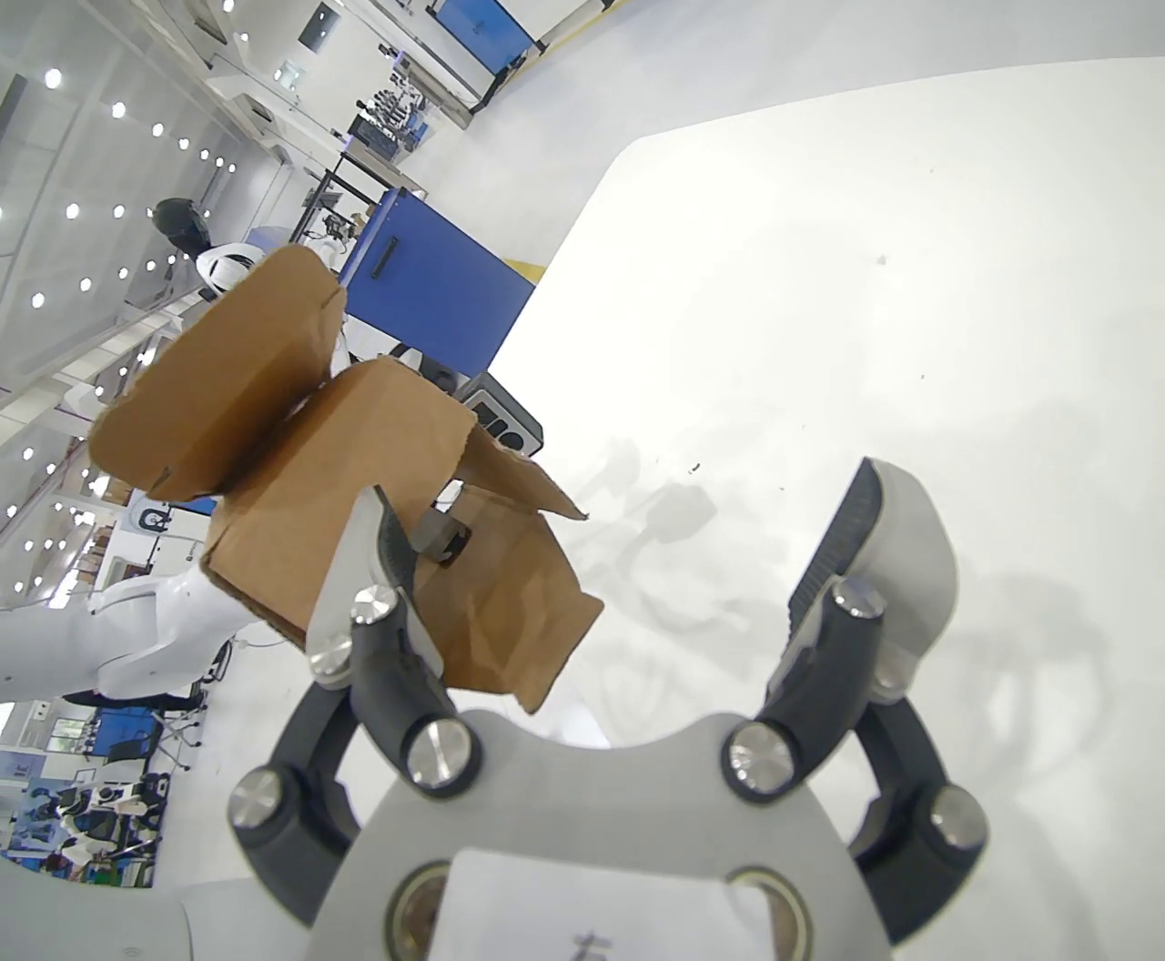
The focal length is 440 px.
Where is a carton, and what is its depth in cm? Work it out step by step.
Pixel: (240, 411)
Endpoints: (179, 337), (549, 688)
Size in pixels = √((549 - 179)² + (688 - 337)²) = 510 px
Real size ≈ 14.3 cm
Distance = focal length × real size / size in pixels = 440 × 14.3 / 510 = 12.3 cm
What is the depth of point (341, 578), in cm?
9.3
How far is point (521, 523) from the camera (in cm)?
18.6
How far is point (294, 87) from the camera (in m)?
4.77
